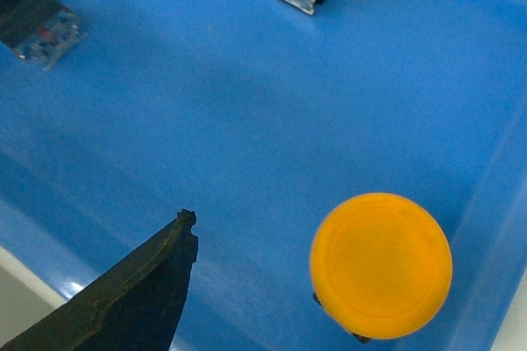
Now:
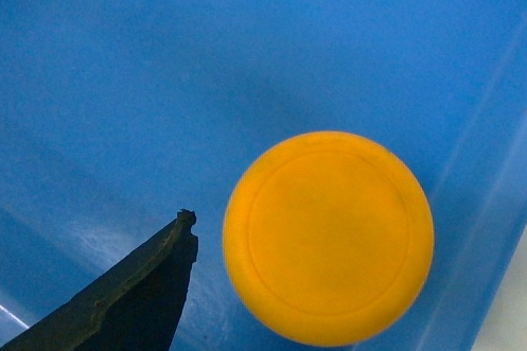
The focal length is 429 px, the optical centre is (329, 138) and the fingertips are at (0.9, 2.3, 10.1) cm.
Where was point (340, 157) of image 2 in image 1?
[387, 212]
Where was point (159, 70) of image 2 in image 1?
[235, 131]
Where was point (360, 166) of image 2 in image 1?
[401, 218]
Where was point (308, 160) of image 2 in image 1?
[365, 214]
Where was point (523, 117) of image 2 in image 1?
out of view
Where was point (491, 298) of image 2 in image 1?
[504, 313]
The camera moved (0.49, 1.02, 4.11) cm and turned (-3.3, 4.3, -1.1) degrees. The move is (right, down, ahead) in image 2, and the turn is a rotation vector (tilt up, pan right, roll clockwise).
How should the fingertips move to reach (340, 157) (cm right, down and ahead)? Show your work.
Match in image 1: (387, 212)
Lens distortion: small
Without the rotation = (387, 212) rotated by (3.3, -4.3, 1.1) degrees = (353, 187)
Parallax in y = 187 - 157 = 30 px
Pixels from centre = 187 - 138 = 49 px
Depth = (focal length × move down - pixels from centre × move ahead) / parallax = (429 × 1.02 - 49 × 4.11) / 30 = (437.58 - 201.39) / 30 = 236.19 / 30 = 7.9 cm
Right of the camera = (x - centre x) × depth / focal length = (340 - 329) × 7.9 / 429 = 0.2 cm
Down from the camera = (y - centre y) × depth / focal length = (157 - 138) × 7.9 / 429 = 0.3 cm
Offset = (right, down, depth) - fingertips = (0.2, 0.3, 7.9) - (0.9, 2.3, 10.1) = (-0.7, -2.0, -2.2) cm
Would closing now pinch that exact spot? no
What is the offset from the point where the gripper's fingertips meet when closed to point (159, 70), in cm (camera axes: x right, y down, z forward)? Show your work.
Match in image 1: (235, 131)
Lens distortion: small
Without the rotation = (235, 131) rotated by (3.3, -4.3, 1.1) degrees = (201, 104)
Parallax in x = 201 - 159 = 42 px
Pixels from centre = 201 - 329 = -128 px
Depth = (focal length × move right - pixels from centre × move ahead) / parallax = (429 × 0.49 - (-128) × 4.11) / 42 = (210.21 - (-526.08)) / 42 = 736.29 / 42 = 17.5 cm
Right of the camera = (x - centre x) × depth / focal length = (159 - 329) × 17.5 / 429 = -6.9 cm
Down from the camera = (y - centre y) × depth / focal length = (70 - 138) × 17.5 / 429 = -2.8 cm
Offset = (right, down, depth) - fingertips = (-6.9, -2.8, 17.5) - (0.9, 2.3, 10.1) = (-7.8, -5.1, 7.4) cm
Would closing now pinch that exact spot? no
